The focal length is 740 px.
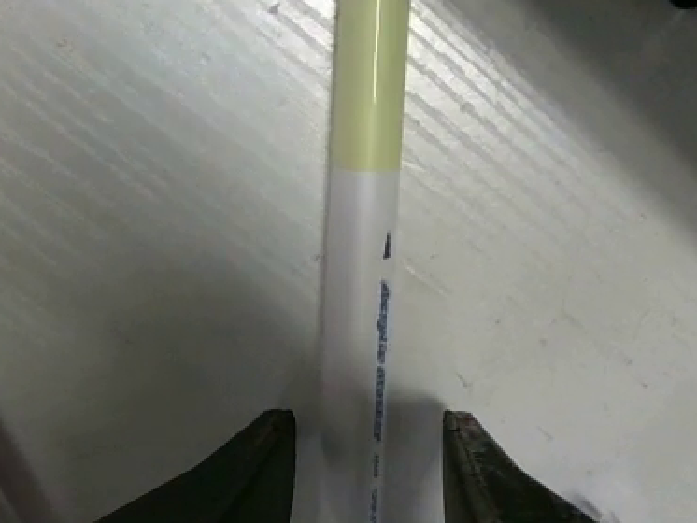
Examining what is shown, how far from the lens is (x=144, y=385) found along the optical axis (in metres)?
0.145

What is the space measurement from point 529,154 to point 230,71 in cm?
5.9

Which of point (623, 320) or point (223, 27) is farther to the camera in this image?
point (623, 320)

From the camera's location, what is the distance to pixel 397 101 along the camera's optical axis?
0.137 m

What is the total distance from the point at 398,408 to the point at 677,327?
64mm

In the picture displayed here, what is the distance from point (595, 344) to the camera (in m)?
0.155

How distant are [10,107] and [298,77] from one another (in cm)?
5.0

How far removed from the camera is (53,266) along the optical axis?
5.46 inches

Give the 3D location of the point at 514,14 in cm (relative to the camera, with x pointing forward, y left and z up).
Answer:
(14.0, -3.1, 4.6)

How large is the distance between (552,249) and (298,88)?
0.195 ft

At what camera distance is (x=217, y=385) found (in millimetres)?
147

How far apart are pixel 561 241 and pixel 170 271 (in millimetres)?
78

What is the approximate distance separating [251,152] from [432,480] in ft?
0.260

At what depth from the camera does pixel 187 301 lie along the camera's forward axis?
143mm

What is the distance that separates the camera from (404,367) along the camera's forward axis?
151mm

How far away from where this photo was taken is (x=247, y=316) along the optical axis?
145 mm

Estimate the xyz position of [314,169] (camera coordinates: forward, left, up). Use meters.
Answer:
(0.141, 0.006, 0.017)

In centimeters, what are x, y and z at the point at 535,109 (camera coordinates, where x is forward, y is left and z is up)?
(14.4, -3.6, 2.9)

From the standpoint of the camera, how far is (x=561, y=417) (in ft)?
0.518

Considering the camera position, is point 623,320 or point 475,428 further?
point 623,320
